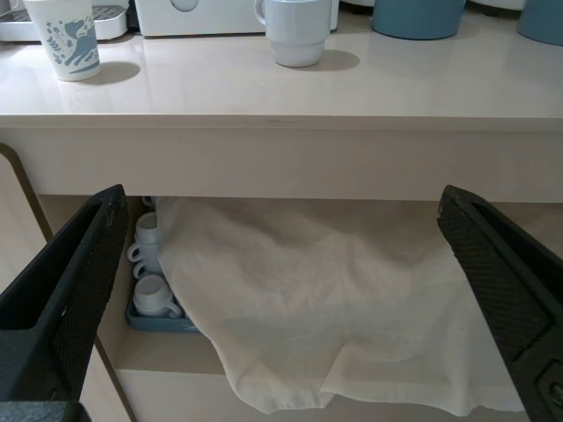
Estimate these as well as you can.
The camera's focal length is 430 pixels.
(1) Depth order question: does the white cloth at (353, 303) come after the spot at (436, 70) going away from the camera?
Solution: yes
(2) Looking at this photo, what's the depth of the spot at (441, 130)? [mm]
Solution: approx. 422 millimeters
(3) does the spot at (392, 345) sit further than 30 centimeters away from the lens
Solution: yes
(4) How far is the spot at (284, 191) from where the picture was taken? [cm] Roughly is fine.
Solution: approx. 47 centimeters
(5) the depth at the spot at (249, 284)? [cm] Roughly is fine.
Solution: approx. 72 centimeters
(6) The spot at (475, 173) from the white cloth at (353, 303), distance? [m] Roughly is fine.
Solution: approx. 0.34 meters
